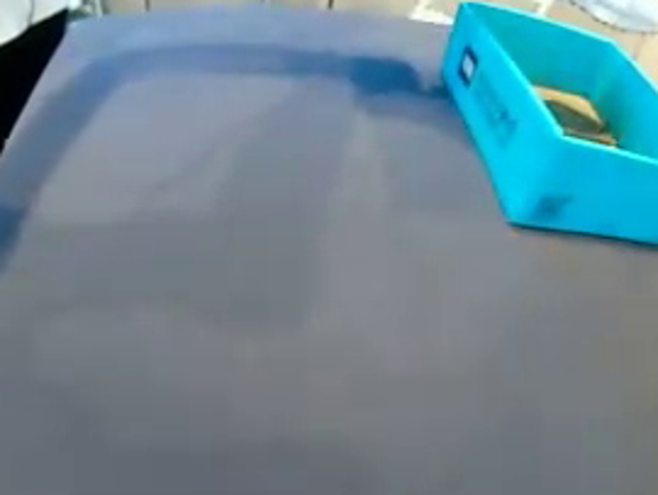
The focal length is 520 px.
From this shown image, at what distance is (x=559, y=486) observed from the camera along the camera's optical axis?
15.51 inches

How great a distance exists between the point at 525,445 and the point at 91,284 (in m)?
0.444

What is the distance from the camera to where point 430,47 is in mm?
891

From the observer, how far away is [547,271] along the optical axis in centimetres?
56.0

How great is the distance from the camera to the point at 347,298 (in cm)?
49.5

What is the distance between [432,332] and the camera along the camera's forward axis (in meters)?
0.482

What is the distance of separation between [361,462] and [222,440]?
0.116 m

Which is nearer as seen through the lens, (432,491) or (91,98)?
(432,491)

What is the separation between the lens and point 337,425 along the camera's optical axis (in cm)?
40.8

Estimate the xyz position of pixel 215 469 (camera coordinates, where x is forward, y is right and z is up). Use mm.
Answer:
(370, -90, -172)

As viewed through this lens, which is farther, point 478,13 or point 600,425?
point 478,13

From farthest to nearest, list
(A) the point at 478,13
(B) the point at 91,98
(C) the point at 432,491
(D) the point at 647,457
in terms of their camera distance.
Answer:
(A) the point at 478,13, (B) the point at 91,98, (D) the point at 647,457, (C) the point at 432,491

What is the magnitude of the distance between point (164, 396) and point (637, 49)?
269.2cm

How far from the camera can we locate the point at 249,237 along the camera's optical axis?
1.741 ft

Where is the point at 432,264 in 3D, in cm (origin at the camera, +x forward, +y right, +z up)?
(53.8, 10.9, -1.6)

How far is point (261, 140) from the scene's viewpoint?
0.642m

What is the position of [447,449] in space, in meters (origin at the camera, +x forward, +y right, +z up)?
(0.405, 0.103, -0.168)

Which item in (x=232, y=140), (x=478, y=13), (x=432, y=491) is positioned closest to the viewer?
(x=432, y=491)

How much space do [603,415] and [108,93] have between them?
0.760 metres

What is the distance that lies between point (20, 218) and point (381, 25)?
718mm

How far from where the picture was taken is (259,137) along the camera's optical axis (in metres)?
0.644

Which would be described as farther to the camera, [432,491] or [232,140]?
[232,140]

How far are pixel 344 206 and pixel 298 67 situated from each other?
12.59 inches
